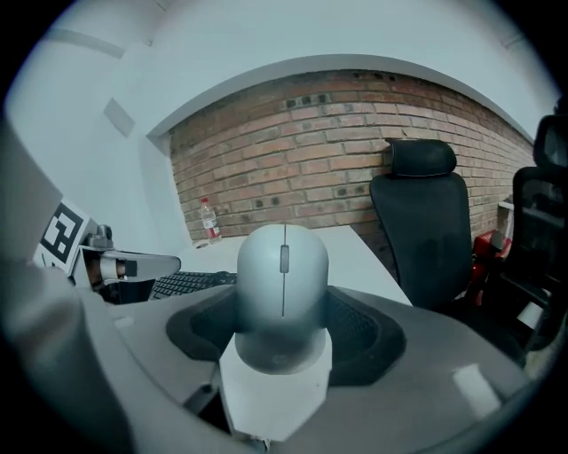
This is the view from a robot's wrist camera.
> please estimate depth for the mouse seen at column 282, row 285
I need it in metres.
In camera coordinates, the mouse seen at column 282, row 285 has a depth of 0.073 m.
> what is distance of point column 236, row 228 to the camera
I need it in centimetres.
Point column 236, row 228 lies at roughly 66.6 cm from the camera.
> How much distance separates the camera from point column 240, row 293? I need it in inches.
Point column 240, row 293 appears at a camera distance of 3.1 in.
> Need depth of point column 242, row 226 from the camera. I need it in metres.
The depth of point column 242, row 226 is 0.657 m.
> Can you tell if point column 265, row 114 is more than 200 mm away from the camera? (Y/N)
Y.
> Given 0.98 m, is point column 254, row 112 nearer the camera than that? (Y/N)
Y.
